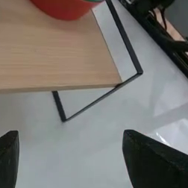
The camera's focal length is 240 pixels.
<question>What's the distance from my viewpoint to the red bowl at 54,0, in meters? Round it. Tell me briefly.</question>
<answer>The camera sees the red bowl at 54,0 at a depth of 0.27 meters.</answer>
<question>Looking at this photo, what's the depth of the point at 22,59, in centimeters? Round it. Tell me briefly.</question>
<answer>The camera sees the point at 22,59 at a depth of 24 centimeters.</answer>
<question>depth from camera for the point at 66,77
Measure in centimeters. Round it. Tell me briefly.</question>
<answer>The camera is separated from the point at 66,77 by 27 centimeters.</answer>
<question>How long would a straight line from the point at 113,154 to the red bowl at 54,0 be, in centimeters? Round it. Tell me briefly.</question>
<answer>Between the point at 113,154 and the red bowl at 54,0, the distance is 31 centimeters.</answer>
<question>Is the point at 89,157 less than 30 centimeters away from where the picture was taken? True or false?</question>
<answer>False.</answer>
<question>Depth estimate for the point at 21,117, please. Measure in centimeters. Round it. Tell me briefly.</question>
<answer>The point at 21,117 lies at roughly 38 centimeters from the camera.</answer>
